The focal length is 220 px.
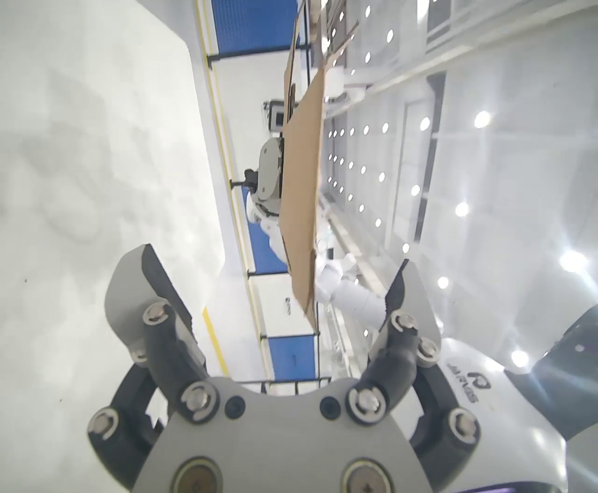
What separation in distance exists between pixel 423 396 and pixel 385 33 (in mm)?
6612

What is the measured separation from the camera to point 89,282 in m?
0.234

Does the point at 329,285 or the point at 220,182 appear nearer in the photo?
the point at 329,285

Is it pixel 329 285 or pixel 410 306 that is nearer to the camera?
pixel 410 306

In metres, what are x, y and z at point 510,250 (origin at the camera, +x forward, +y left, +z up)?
(3.157, -3.384, 0.009)

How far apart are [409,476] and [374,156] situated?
689.9 centimetres

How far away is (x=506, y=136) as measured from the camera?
2989mm

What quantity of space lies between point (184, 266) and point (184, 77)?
0.432m

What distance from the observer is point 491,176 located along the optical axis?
129.50 inches

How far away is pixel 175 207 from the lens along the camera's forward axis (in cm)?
43.7

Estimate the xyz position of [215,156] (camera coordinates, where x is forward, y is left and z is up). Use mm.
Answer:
(2588, 817, 1104)

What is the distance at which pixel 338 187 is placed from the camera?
7.315m

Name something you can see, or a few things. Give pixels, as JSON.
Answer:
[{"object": "carton", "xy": [303, 187]}]

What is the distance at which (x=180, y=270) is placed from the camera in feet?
1.459

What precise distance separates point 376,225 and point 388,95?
318.9 cm

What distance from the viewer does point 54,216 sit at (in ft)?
0.646

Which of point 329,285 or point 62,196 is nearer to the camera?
point 62,196

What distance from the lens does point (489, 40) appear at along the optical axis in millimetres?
2771
